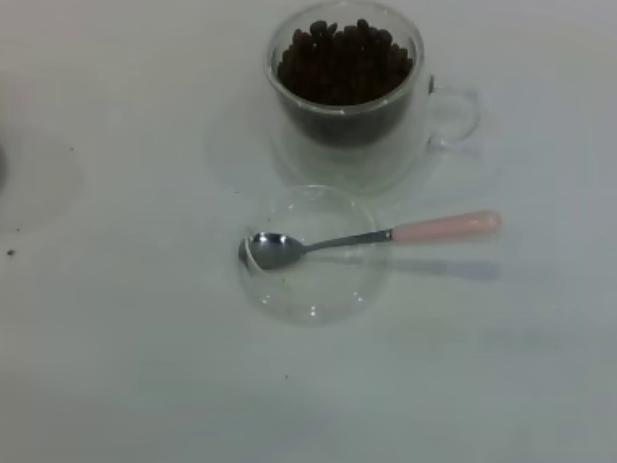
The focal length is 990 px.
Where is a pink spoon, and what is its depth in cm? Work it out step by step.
Location: (273, 250)
Endpoints: (249, 253), (497, 229)
Size in pixels = sqrt((497 - 249)**2 + (253 - 229)**2) = 249 px
Actual size ~ 14.2 cm
Distance = focal length * actual size / size in pixels = 990 * 14.2 / 249 = 56.5 cm
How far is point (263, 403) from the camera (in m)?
0.523
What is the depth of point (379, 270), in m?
0.560
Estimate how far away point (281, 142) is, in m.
0.598
